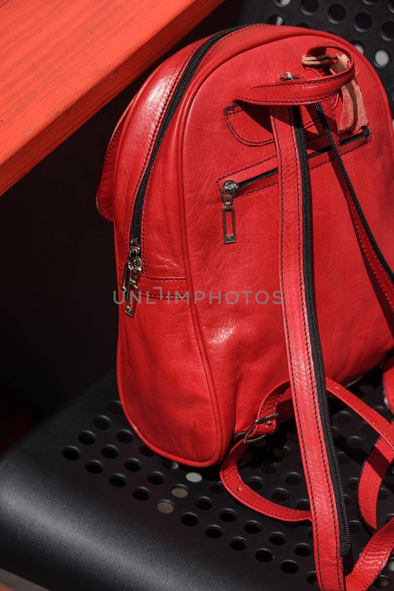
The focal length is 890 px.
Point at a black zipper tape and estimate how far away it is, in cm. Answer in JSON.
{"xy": [313, 333], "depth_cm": 61.3}
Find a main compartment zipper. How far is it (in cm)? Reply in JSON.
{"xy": [140, 192], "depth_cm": 60.2}
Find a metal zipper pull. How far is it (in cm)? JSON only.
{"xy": [131, 276], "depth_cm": 62.7}
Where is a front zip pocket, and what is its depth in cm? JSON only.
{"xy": [241, 185], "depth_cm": 60.9}
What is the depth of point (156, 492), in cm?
64.5
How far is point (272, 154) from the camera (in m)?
0.63
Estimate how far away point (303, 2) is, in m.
0.79
